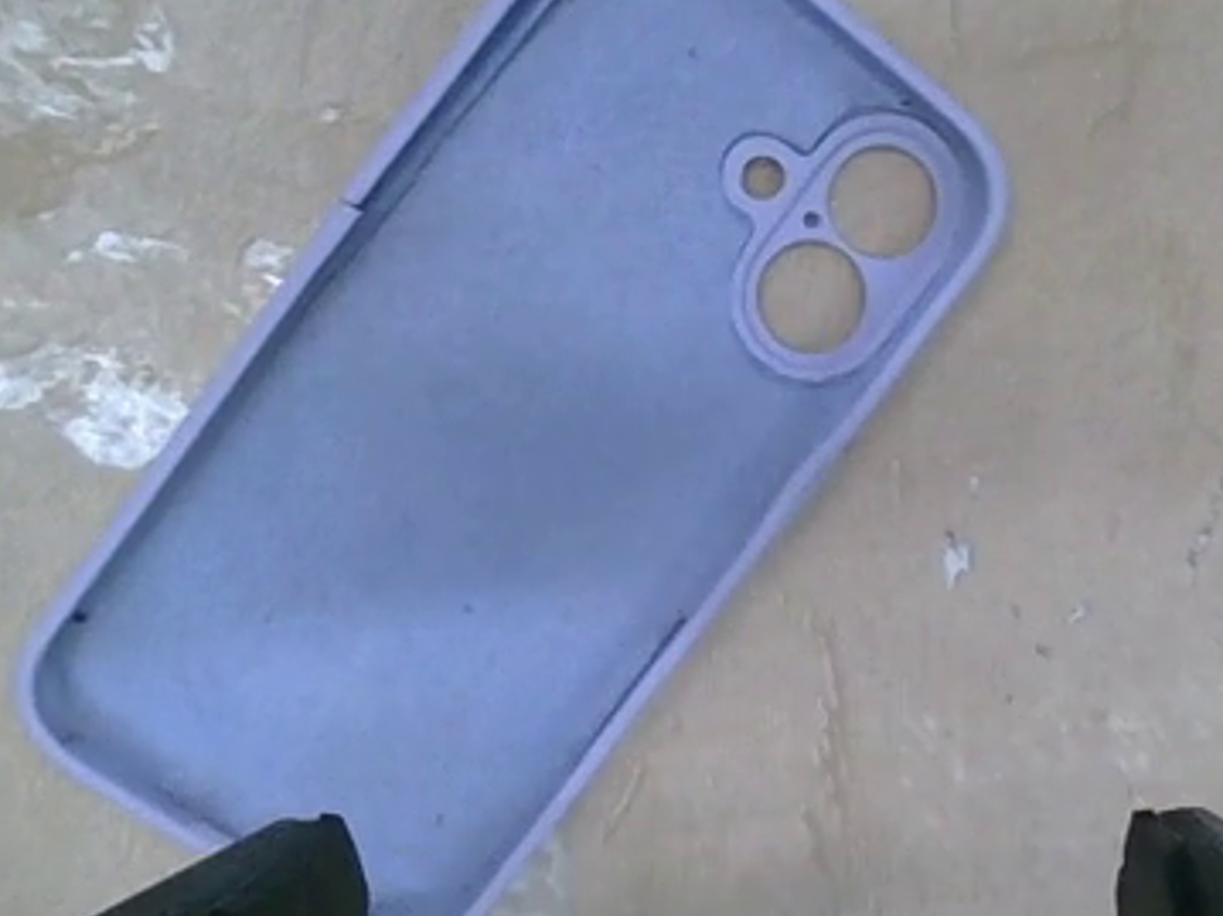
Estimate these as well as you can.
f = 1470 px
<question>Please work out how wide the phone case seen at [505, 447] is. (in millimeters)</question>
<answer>75</answer>
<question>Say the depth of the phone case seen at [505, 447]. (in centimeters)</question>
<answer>21.2</answer>
